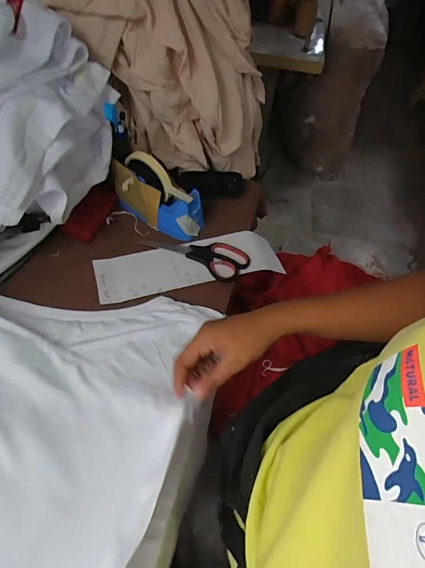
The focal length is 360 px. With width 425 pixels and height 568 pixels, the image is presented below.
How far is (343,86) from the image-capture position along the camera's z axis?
1436 millimetres

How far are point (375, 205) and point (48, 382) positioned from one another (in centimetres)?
172.5

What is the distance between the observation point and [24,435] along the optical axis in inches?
15.86

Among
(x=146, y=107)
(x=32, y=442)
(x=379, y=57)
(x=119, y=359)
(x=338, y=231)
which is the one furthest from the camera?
(x=338, y=231)

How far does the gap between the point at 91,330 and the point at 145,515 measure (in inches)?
9.52

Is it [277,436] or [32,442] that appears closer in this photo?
[277,436]

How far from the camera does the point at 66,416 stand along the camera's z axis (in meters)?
0.420

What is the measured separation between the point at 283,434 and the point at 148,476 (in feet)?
0.474

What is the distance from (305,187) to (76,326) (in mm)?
1520

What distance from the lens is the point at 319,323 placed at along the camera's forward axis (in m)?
0.385

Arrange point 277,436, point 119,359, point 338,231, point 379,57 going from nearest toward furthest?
1. point 277,436
2. point 119,359
3. point 379,57
4. point 338,231

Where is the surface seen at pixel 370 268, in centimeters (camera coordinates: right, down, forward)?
(69.1, -6.9, 158.1)

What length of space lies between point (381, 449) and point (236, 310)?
2.116 feet

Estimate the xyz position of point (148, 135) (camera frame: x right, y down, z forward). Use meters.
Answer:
(-0.107, -0.249, 0.607)

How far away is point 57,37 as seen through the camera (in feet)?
1.464

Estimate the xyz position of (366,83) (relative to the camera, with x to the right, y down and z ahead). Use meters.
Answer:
(0.618, -0.802, 1.446)

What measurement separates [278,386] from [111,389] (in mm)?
203

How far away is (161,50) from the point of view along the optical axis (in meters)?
0.503

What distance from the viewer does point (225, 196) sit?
679mm

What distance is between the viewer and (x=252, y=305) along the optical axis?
84.1 centimetres

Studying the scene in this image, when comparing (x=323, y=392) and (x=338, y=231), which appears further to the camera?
(x=338, y=231)

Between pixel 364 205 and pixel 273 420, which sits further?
pixel 364 205

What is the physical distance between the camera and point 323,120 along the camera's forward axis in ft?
5.275
